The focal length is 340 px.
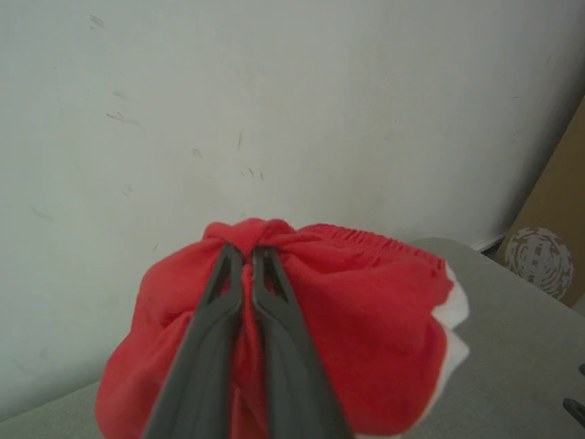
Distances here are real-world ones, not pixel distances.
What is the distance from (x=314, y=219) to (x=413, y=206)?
292mm

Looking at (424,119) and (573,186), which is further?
(573,186)

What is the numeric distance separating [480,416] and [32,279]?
58.2cm

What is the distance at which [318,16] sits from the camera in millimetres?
420

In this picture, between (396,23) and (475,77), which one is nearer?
(396,23)

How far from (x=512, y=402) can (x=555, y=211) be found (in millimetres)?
768

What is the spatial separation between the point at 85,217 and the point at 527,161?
3.704 ft

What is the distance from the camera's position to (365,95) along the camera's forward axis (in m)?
0.537

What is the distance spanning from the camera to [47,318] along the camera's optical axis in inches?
17.91

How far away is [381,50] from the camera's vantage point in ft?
1.657

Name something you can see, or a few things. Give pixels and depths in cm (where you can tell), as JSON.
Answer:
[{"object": "shorts", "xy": [363, 320]}, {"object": "tabletop", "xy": [507, 376], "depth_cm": 47.2}]

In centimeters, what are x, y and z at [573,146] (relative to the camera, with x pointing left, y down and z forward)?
(-73.0, -19.0, 91.5)

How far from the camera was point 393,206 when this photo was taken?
76.7cm

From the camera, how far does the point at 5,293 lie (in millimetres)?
401

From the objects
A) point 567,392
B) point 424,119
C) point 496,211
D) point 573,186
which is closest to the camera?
point 567,392

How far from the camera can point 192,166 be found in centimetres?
44.2

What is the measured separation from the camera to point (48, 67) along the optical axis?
0.976 feet

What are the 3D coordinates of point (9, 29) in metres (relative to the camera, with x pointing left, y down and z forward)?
(0.255, -0.172, 0.265)
